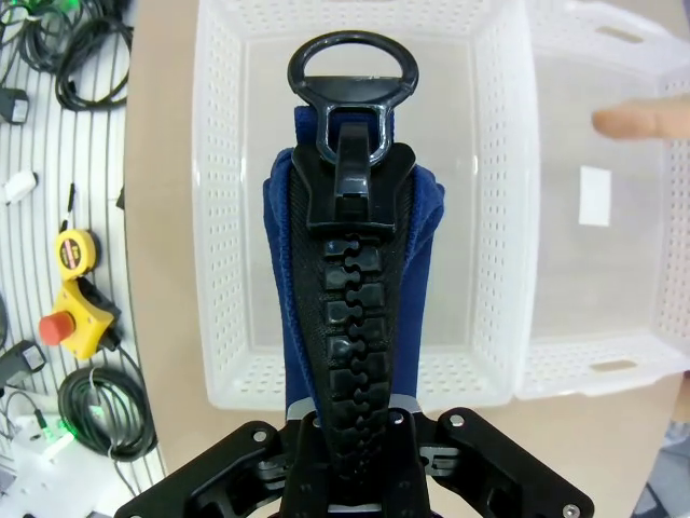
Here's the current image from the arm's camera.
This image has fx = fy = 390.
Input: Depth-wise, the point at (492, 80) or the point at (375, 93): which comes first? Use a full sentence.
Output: Between the point at (492, 80) and the point at (375, 93), the one that comes first in depth is the point at (375, 93).
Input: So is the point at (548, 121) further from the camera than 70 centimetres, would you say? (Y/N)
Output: N.
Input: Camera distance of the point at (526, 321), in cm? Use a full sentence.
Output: In camera coordinates, the point at (526, 321) has a depth of 24.0 centimetres.
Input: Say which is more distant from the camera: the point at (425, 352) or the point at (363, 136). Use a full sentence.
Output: Between the point at (425, 352) and the point at (363, 136), the greater distance from the camera belongs to the point at (425, 352).
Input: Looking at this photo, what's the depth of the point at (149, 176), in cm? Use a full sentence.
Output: The z-distance from the camera to the point at (149, 176) is 30.2 centimetres.
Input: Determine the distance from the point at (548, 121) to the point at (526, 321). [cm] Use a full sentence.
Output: The estimated distance from the point at (526, 321) to the point at (548, 121) is 17.4 centimetres.
